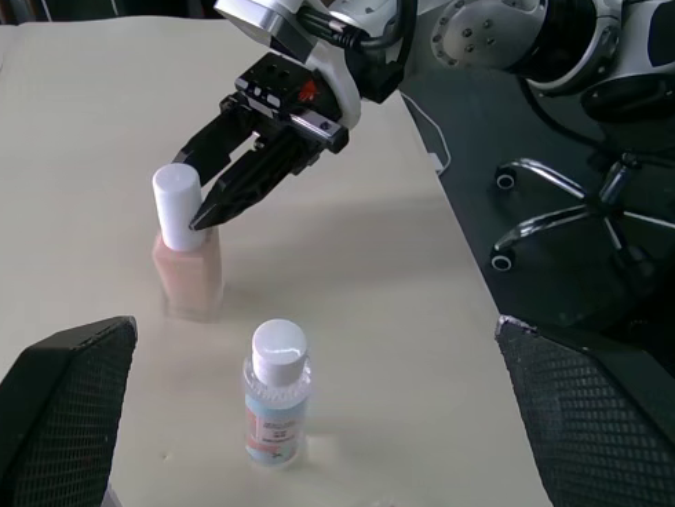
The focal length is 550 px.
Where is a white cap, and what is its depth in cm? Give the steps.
Pixel: (177, 182)
Endpoints: (173, 165), (187, 250)
Size in pixels = √((187 − 173)² + (250 − 165)²) = 86 px
Actual size ≈ 4.6 cm
Depth = focal length × actual size ÷ size in pixels = 550 × 4.6 ÷ 86 = 29.4 cm
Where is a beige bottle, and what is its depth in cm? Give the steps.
Pixel: (186, 255)
Endpoints: (155, 245), (218, 240)
Size in pixels = √((218 − 155)² + (245 − 240)²) = 63 px
Actual size ≈ 3.5 cm
Depth = focal length × actual size ÷ size in pixels = 550 × 3.5 ÷ 63 = 30.6 cm
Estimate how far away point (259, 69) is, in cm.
29.3
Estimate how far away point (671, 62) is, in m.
0.296
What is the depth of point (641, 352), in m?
0.074
